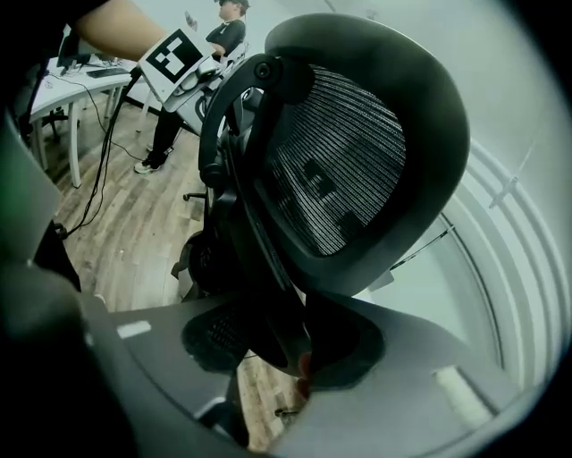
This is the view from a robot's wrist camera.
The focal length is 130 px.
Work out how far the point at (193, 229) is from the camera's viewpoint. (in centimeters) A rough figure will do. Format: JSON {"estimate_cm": 101}
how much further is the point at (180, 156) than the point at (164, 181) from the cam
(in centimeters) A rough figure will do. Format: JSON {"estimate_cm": 31}
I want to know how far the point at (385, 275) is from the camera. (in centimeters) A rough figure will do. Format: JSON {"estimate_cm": 92}
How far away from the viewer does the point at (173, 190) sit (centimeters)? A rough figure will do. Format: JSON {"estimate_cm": 103}
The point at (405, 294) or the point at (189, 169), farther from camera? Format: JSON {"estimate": "point at (189, 169)"}
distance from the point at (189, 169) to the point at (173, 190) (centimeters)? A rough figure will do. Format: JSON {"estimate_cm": 44}
